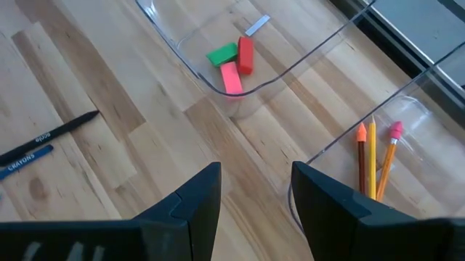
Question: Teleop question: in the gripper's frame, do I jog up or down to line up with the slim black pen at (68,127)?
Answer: The gripper should go down.

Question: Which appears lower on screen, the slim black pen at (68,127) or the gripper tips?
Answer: The gripper tips are lower in the picture.

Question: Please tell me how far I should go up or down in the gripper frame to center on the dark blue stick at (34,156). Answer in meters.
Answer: Move the gripper 0.077 m down.

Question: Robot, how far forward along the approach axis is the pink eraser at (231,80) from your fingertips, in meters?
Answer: The pink eraser at (231,80): 0.226 m.

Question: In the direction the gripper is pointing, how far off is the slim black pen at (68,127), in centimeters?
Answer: Around 19.1 cm forward.

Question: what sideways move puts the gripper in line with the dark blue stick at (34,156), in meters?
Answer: 0.267 m to the left or so.

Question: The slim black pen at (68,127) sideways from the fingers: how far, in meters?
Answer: 0.231 m to the left.

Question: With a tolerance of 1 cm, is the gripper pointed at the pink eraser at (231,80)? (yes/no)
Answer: No.

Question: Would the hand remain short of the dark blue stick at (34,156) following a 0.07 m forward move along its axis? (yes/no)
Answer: Yes.

